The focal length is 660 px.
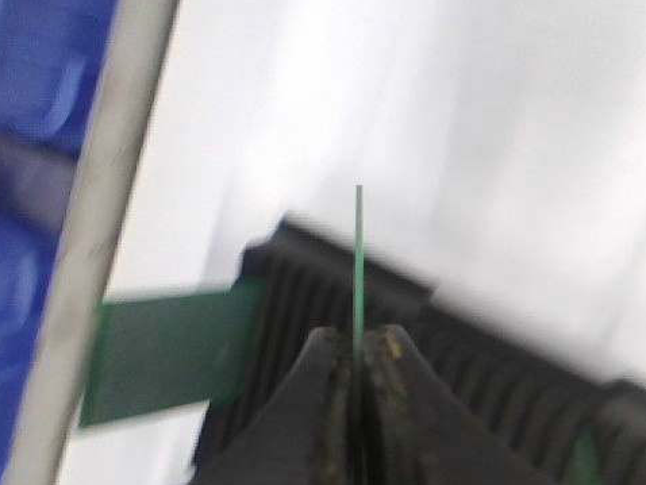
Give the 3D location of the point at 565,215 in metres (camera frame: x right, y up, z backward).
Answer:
(0.100, 0.011, -0.268)

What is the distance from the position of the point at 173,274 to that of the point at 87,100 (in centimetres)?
10.7

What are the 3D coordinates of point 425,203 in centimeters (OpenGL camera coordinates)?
(4.7, 1.8, -30.2)

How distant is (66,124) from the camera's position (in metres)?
0.369

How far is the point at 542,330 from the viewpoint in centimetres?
27.5

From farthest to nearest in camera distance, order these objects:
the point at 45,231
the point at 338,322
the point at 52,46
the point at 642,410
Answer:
1. the point at 45,231
2. the point at 52,46
3. the point at 338,322
4. the point at 642,410

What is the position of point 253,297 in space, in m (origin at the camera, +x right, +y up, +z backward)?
(-0.032, -0.026, -0.310)

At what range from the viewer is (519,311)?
11.02 inches

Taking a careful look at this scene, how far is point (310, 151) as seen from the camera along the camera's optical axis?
0.335 m

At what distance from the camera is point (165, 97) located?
1.275ft

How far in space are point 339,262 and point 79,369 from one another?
0.686 ft

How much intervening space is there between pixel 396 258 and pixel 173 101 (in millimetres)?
167

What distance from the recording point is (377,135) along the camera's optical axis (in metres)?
0.314

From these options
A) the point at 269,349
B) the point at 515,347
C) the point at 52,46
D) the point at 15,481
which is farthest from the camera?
the point at 15,481

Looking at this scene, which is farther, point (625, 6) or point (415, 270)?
point (415, 270)

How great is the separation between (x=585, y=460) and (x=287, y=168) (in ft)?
0.637

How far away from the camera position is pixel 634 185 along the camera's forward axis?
25.4 cm

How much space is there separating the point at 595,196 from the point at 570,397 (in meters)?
0.080

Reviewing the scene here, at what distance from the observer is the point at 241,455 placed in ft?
0.259

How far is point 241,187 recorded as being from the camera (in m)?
0.360

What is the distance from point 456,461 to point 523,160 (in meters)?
0.221

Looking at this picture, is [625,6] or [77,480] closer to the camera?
[625,6]
